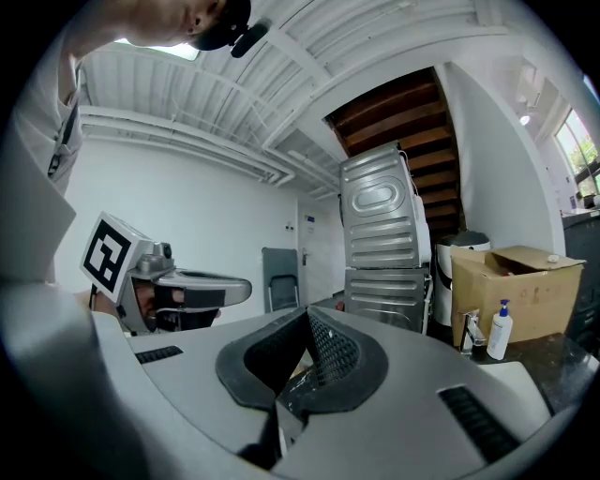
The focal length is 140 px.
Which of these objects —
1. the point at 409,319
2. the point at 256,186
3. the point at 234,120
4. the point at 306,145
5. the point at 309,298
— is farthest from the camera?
the point at 309,298

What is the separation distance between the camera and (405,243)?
69.8 cm

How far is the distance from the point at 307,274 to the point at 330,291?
2.939ft

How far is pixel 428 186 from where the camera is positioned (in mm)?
1384

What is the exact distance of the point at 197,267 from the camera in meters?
1.37

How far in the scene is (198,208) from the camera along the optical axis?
57.41 inches

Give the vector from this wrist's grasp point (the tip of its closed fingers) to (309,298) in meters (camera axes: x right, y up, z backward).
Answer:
(0.094, -1.106, -2.499)

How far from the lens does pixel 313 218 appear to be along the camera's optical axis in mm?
3012

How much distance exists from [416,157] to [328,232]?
235.6cm

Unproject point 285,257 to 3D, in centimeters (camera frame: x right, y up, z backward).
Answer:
(-30.3, -28.6, -213.0)

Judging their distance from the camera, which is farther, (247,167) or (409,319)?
(247,167)

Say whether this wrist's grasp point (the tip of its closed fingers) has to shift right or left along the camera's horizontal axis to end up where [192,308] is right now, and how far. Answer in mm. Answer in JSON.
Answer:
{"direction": "left", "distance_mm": 107}

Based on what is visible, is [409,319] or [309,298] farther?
[309,298]

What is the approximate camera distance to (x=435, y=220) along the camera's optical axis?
1759 mm

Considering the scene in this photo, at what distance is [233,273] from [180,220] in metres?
0.91

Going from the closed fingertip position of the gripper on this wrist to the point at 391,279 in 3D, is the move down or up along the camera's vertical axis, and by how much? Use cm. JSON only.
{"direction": "down", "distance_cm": 18.7}

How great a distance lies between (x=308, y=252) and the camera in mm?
2783

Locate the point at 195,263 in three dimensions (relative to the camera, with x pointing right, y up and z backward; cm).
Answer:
(-125.6, -28.9, -136.6)

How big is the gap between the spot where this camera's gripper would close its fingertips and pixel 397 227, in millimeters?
840

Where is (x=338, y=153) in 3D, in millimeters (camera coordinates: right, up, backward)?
(459, 1170, -1736)

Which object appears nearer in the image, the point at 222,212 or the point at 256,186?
the point at 222,212

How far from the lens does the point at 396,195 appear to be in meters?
0.75

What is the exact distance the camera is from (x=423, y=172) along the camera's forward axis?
1.36 metres

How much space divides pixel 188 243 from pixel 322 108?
201.0cm

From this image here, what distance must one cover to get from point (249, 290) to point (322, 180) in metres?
2.46

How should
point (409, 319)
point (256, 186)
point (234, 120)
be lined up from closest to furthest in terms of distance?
point (409, 319), point (234, 120), point (256, 186)

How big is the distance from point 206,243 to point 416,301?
2013 mm
